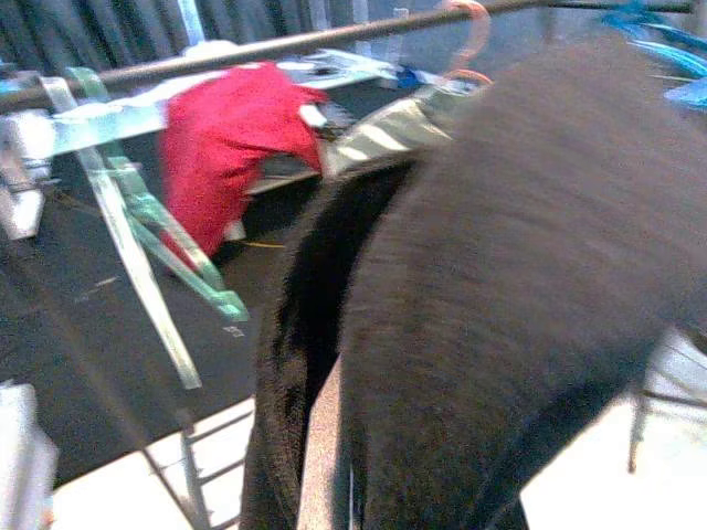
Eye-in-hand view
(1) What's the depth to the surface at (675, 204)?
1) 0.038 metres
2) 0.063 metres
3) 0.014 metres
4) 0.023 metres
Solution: 2) 0.063 metres
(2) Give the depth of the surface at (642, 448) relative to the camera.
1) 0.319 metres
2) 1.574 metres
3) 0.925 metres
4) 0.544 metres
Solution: 3) 0.925 metres
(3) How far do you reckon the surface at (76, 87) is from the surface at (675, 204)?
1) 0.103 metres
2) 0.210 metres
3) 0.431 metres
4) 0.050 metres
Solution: 3) 0.431 metres
